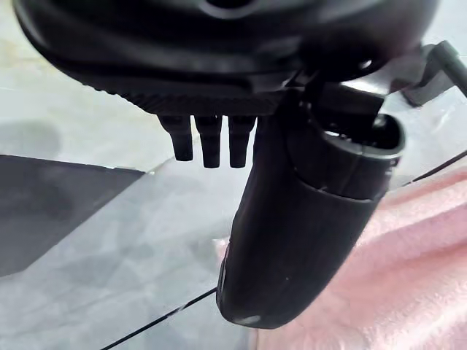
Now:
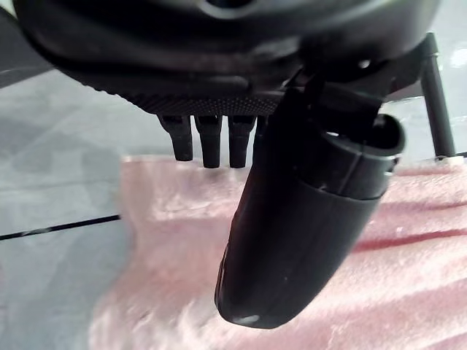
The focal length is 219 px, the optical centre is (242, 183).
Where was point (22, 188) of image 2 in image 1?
[148, 282]
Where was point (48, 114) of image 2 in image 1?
[149, 223]
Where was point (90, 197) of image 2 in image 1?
[201, 270]
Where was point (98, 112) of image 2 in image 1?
[184, 208]
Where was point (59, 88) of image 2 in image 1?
[150, 202]
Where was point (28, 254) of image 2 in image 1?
[170, 331]
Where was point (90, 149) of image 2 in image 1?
[188, 235]
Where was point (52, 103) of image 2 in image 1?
[149, 214]
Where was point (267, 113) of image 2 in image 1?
on the gripper
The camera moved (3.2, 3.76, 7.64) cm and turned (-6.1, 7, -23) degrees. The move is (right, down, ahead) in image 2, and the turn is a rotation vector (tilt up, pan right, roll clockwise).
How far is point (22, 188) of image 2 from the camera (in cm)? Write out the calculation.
Same point in image 1: (148, 282)
Lens distortion: small
With the camera's turn undone = (148, 282) rotated by (6.1, -7, 23) degrees = (90, 211)
Disparity in x = 90 - 22 = 68 px
Pixels from centre = 90 - 242 = -152 px
Depth = (focal length * move right - pixels from centre * move ahead) / disparity = (219 * 3.2 - (-152) * 7.64) / 68 = (700.8 - (-1161.28)) / 68 = 1862.08 / 68 = 27.4 cm
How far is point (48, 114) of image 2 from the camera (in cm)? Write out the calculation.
Same point in image 1: (149, 223)
Lens distortion: small
With the camera's turn undone = (149, 223) rotated by (6.1, -7, 23) degrees = (112, 154)
Disparity in x = 112 - 48 = 64 px
Pixels from centre = 112 - 242 = -130 px
Depth = (focal length * move right - pixels from centre * move ahead) / disparity = (219 * 3.2 - (-130) * 7.64) / 64 = (700.8 - (-993.2)) / 64 = 1694 / 64 = 26.5 cm
